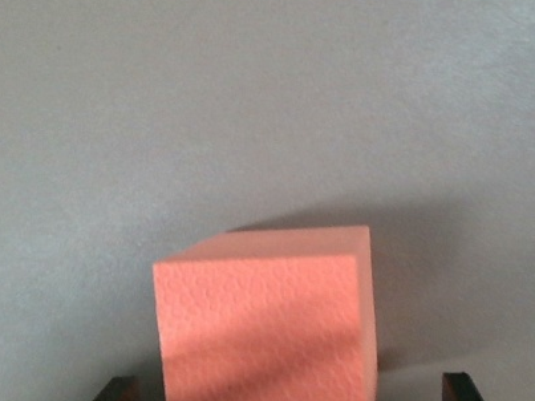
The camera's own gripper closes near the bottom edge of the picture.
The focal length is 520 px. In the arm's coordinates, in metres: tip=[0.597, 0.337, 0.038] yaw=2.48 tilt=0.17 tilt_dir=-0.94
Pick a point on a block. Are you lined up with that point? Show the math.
Block: at (266, 311)
Spot straight below the gripper: (293, 381)
Error right in the image ≈ -0.002 m
Error up in the image ≈ 0.029 m
Image right, in the arm's axes = (cos(yaw), sin(yaw)) = (cos(2.48), sin(2.48)) = (-0.789, 0.614)
Image up, in the arm's axes = (-sin(yaw), cos(yaw)) = (-0.614, -0.789)
Move = error right · image right + error up · image up = -0.002 · (-0.789, 0.614) + 0.029 · (-0.614, -0.789) = (-0.016, -0.024) m
New position = tip + move = (0.597, 0.337) + (-0.016, -0.024) = (0.581, 0.313) m
Distance to move = √((-0.016)² + (-0.024)²) = 0.029 m
Lined up (within 0.02 m)? 0.029 ≥ 0.02, so no
